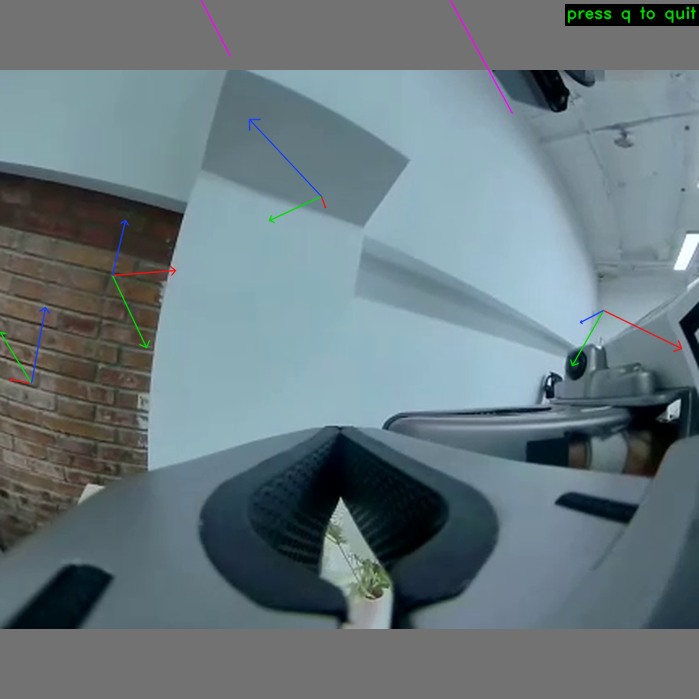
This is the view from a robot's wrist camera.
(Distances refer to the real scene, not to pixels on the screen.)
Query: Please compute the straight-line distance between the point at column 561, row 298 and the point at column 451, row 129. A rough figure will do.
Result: 156 cm
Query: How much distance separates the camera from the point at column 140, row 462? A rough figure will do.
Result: 51 cm
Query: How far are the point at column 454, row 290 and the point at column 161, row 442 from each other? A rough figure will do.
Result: 104 cm
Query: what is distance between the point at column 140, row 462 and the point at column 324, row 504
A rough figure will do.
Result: 70 cm
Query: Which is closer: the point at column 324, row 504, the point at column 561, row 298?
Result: the point at column 324, row 504
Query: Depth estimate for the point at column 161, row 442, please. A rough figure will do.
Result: 39 cm
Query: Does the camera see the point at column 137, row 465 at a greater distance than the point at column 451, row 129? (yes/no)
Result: no
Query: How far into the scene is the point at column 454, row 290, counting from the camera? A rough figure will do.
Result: 94 cm
